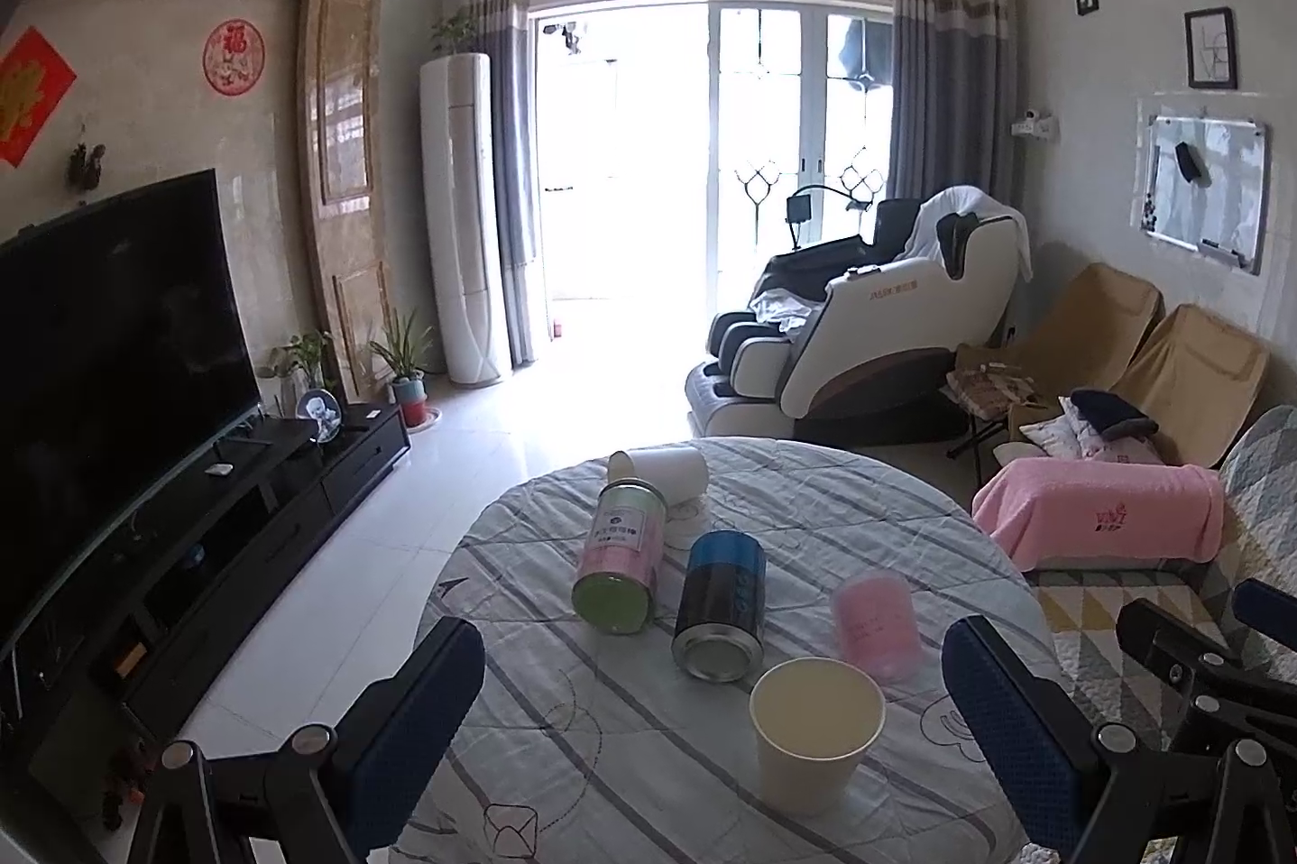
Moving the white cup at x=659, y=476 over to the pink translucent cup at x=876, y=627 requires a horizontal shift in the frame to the right.
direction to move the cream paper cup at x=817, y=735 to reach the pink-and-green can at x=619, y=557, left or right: left
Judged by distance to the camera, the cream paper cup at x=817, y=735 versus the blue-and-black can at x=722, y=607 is closer.
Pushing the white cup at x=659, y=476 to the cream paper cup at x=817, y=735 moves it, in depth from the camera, closer
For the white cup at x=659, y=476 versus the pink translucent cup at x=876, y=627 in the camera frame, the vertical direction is up.
